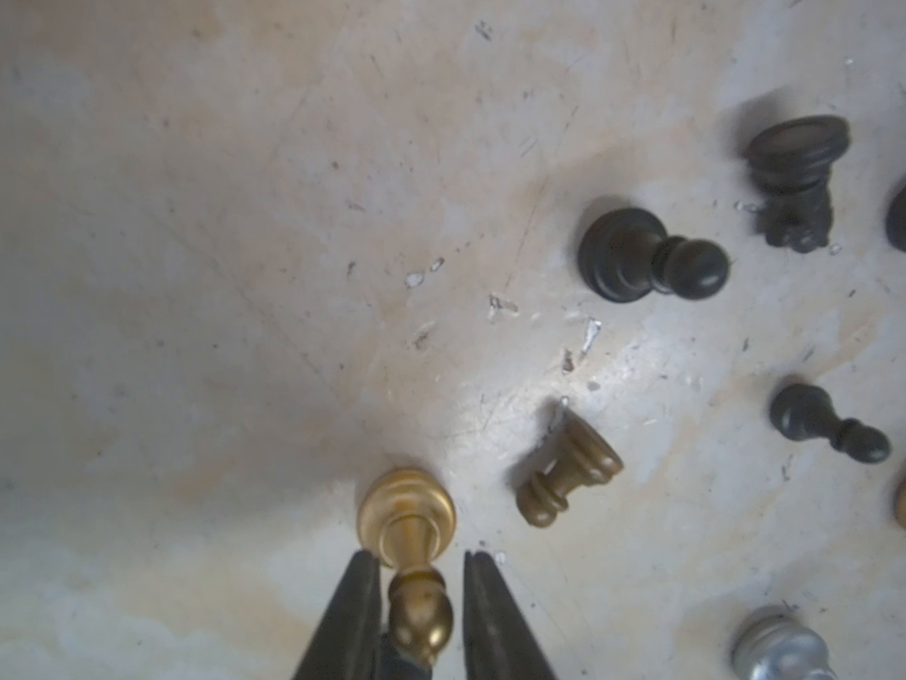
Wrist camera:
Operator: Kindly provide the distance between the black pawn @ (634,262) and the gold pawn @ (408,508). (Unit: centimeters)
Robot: 7.5 centimeters
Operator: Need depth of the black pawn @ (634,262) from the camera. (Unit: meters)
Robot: 0.098 meters
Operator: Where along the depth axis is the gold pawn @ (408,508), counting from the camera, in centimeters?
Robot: 10.9 centimeters
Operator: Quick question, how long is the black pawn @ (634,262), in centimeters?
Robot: 2.9 centimeters
